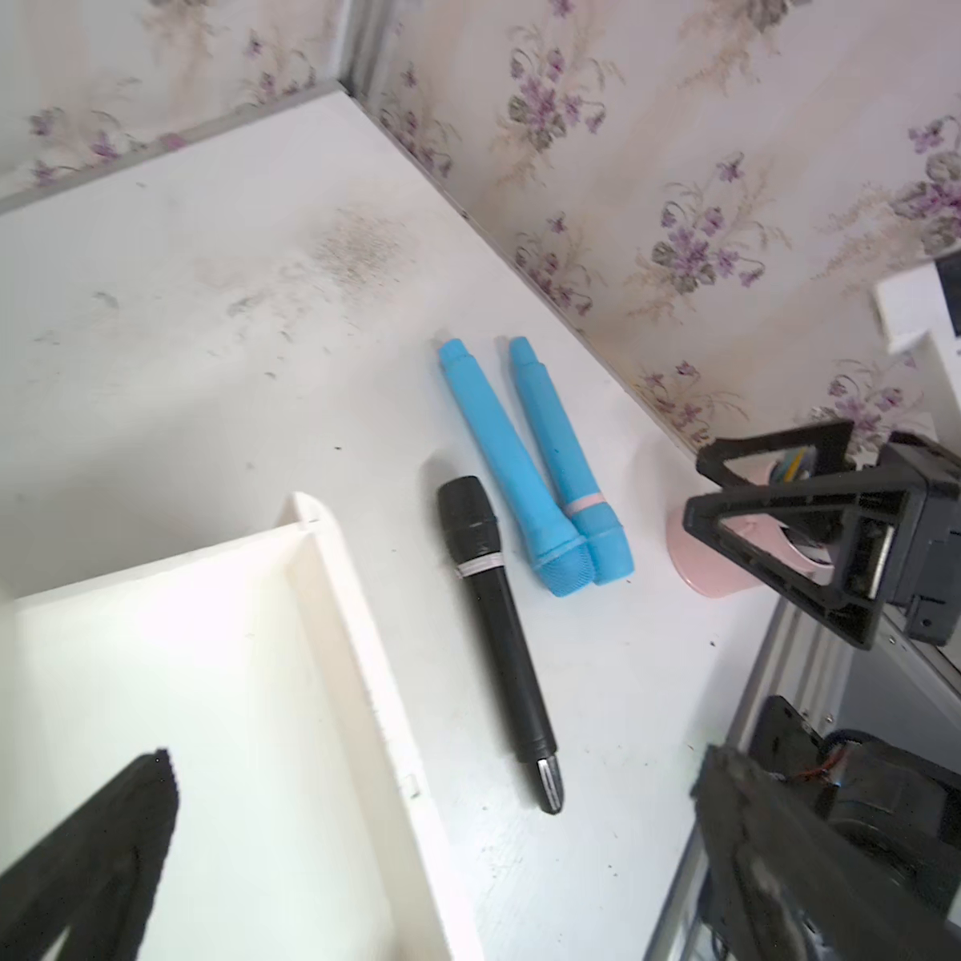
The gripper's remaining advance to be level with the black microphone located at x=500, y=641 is 9.9 in.
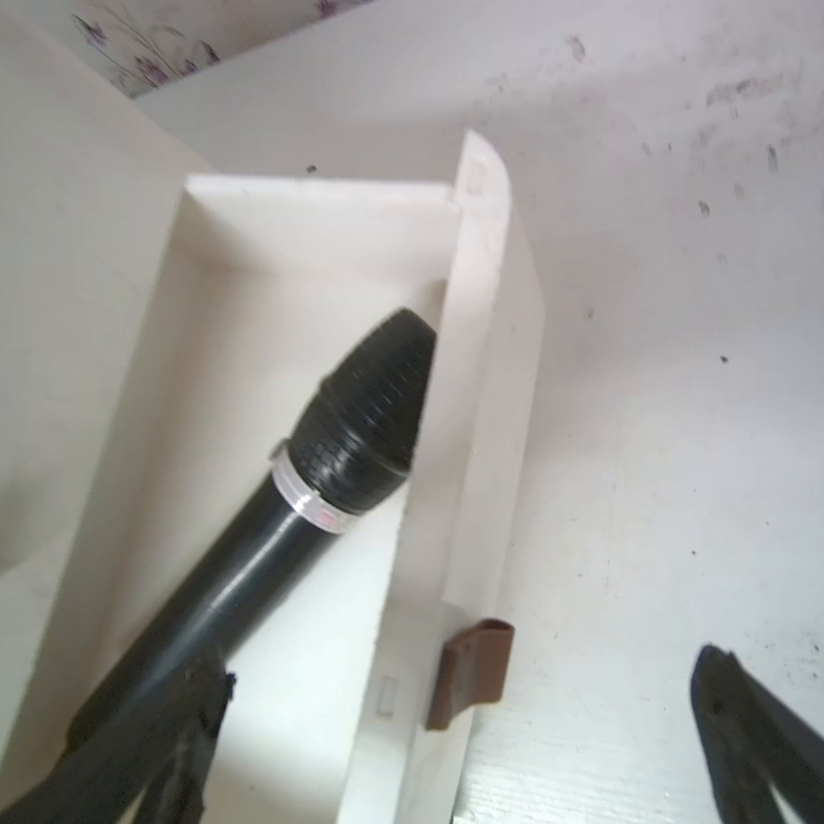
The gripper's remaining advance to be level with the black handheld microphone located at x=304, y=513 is 2.6 in.
